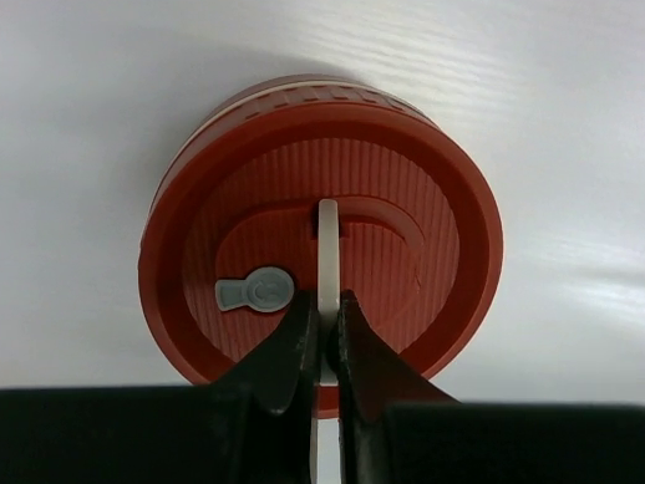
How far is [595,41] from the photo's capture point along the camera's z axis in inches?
7.51

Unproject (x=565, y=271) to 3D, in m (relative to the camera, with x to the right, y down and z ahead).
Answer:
(0.120, 0.015, 0.238)

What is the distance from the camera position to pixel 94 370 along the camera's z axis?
8.91 inches

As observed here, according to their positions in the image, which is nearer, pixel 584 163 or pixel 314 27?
pixel 314 27

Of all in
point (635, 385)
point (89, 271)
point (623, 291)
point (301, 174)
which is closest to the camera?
point (301, 174)

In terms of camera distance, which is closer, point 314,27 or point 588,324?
point 314,27

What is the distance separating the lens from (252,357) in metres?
0.093

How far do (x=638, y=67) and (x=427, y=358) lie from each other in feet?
0.492

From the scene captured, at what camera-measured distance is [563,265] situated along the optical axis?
23.6 centimetres

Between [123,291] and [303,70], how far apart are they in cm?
12.0

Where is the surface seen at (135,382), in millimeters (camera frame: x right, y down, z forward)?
(-90, 67, 232)

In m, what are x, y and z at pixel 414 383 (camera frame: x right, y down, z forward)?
(0.015, 0.024, 0.081)

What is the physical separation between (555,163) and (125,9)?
18.2 cm

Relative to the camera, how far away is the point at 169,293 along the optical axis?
0.141m

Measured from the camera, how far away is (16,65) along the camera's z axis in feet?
0.550

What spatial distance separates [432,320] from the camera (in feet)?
0.542

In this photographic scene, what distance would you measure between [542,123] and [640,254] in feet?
0.309

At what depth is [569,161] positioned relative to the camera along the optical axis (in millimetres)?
212

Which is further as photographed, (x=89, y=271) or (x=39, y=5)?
(x=89, y=271)

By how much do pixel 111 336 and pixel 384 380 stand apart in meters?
0.175

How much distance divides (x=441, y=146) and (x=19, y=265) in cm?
17.5

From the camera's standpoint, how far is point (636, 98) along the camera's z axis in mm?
203

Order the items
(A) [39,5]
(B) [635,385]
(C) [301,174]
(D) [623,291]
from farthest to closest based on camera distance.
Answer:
(B) [635,385]
(D) [623,291]
(A) [39,5]
(C) [301,174]
